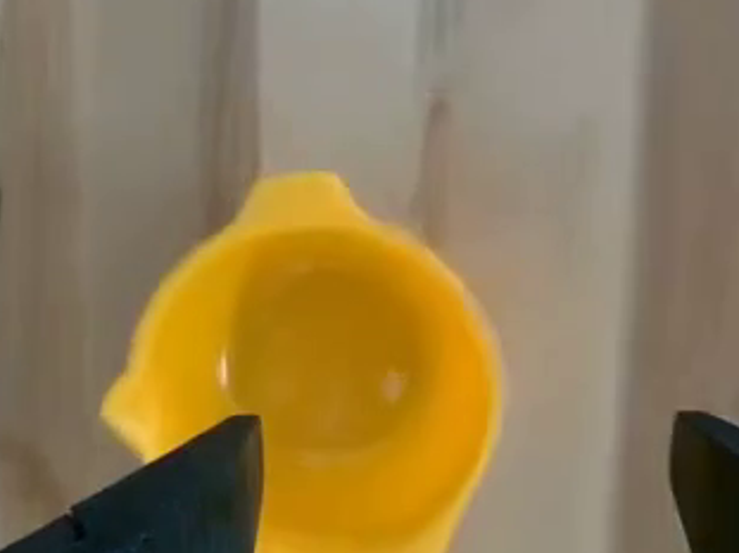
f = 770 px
From where this photo was taken, how far away is the wooden table located at [578, 169], in centimetres? No need to be exact. 18
Q: distance between the yellow measuring cup located at [317, 395] and the surface at [428, 426], in centimetres? No need to be exact. 3
Let me know the depth of the yellow measuring cup located at [317, 395]. (Unit: centimetres) No need to be exact. 19
Depth reading at the surface at [676, 100], in centimetres? No need to be exact. 18
Estimate the distance that separates the surface at [41, 65] and the wooden table located at [578, 169]. (Unit: centimetres) No need to be exact. 13
Can you tell if the surface at [383, 17] is more than 10 centimeters away from the camera? (Y/N) Y.
How far off is the surface at [676, 100] from the surface at [317, 141], in centimetres? No need to be exact. 8
